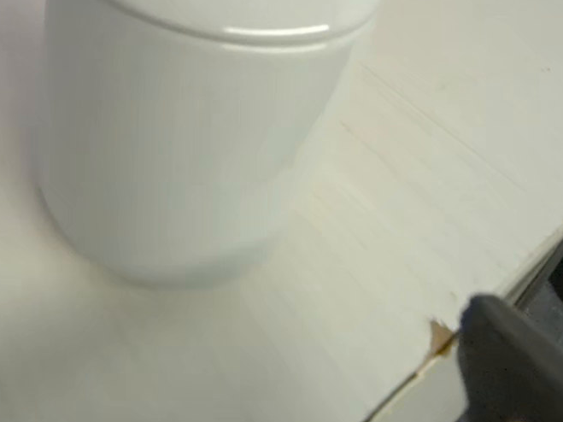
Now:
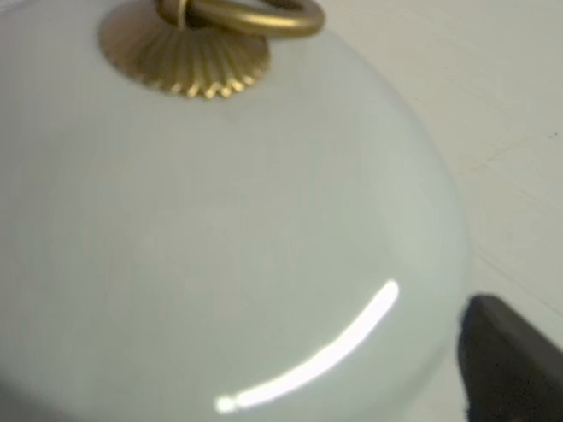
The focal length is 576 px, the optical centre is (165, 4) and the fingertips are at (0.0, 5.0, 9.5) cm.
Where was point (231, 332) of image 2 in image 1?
out of view
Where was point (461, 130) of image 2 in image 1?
[461, 54]
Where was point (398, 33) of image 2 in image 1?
out of view
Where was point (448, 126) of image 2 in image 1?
[450, 50]
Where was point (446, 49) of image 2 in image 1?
out of view
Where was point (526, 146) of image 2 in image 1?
[517, 73]
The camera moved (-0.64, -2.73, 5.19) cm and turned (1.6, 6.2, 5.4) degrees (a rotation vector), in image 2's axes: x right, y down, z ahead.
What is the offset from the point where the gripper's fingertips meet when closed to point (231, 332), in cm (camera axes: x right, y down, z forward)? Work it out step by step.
Match in image 1: out of view, so can't triangulate
Depth ≈ 5.3 cm
Right of the camera ≈ 0.6 cm
Down from the camera ≈ 2.8 cm
Offset = (right, down, depth) - fingertips = (0.6, 2.8, 5.3) - (0.0, 5.0, 9.5) = (0.6, -2.2, -4.2) cm
Would the fingertips close on that exact spot? no
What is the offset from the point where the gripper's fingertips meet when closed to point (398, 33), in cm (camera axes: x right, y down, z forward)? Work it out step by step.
Match in image 1: out of view, so can't triangulate
Depth ≈ 26.9 cm
Right of the camera = (x - centre x) · depth / focal length = (398 - 165) · 26.9 / 576 = 10.9 cm
Down from the camera = (y - centre y) · depth / focal length = (33 - 4) · 26.9 / 576 = 1.4 cm
Offset = (right, down, depth) - fingertips = (10.9, 1.4, 26.9) - (0.0, 5.0, 9.5) = (10.9, -3.6, 17.4) cm
Would the fingertips close on that exact spot? no
